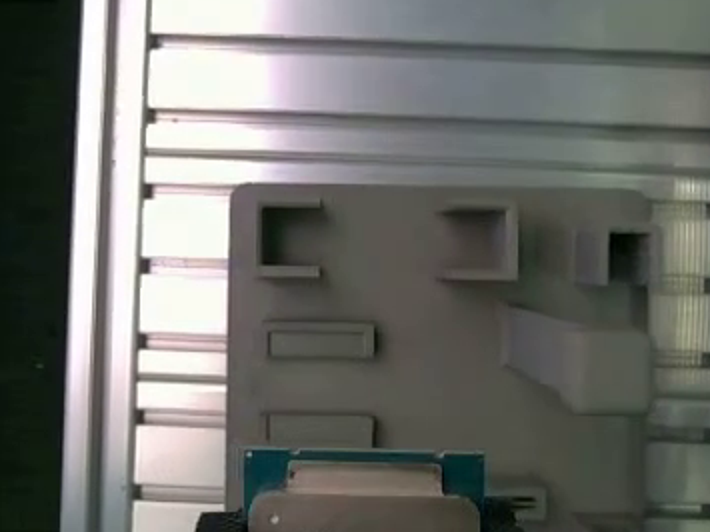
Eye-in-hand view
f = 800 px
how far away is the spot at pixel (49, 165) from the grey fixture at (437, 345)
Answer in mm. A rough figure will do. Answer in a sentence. The vector from the grey fixture at (437, 345) to the spot at pixel (49, 165) has a length of 988 mm.
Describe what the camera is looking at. The view looks down on a plate with raised brackets, rectangular frames and a wedge-like block, lying on a shiny grooved metal surface. A processor-like part with a metal lid is at the bottom edge, with dark gripper parts beside it. The left side of the scene is very dark.
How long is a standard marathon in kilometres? About 42.2 kilometres
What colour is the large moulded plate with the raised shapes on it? The moulded plate is grey.
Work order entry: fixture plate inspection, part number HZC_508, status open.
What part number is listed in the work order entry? The part number listed is HZC_508.
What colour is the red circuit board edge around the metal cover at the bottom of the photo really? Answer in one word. Teal
